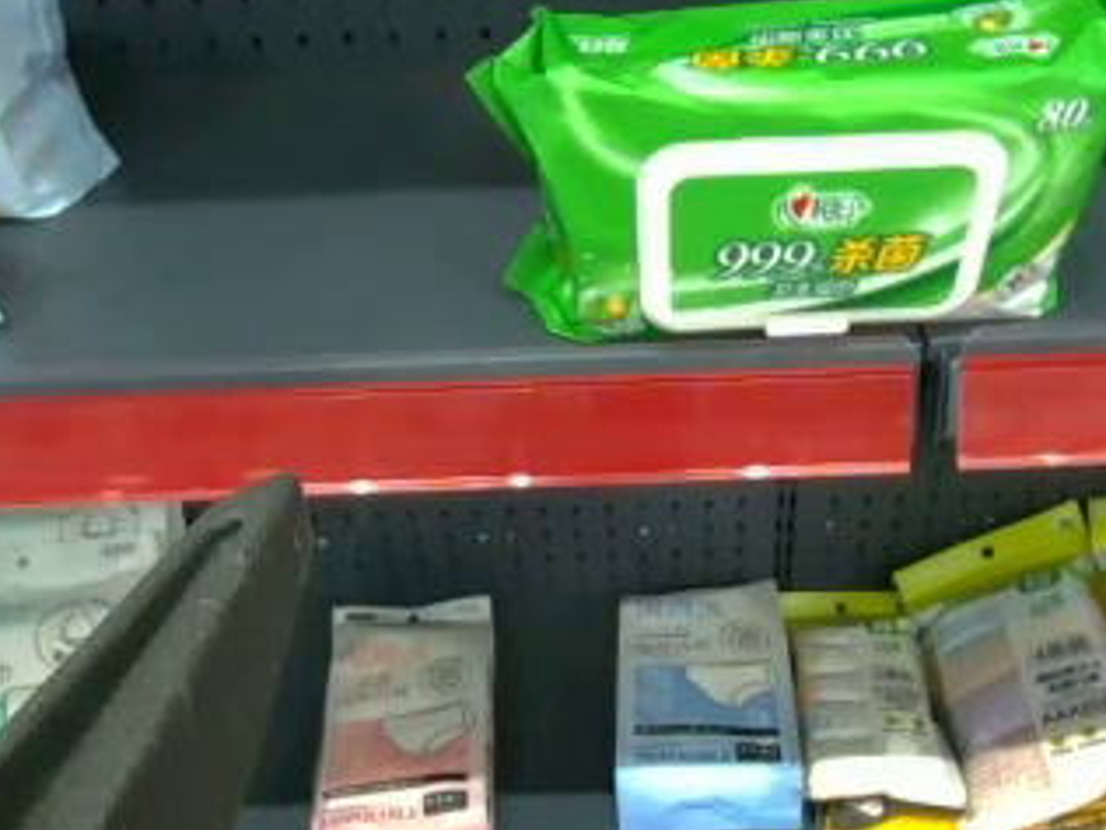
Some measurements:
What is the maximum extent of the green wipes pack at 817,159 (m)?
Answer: 0.167 m
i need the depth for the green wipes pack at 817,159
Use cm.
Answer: 33.5 cm
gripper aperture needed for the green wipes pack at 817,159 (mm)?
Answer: 102 mm
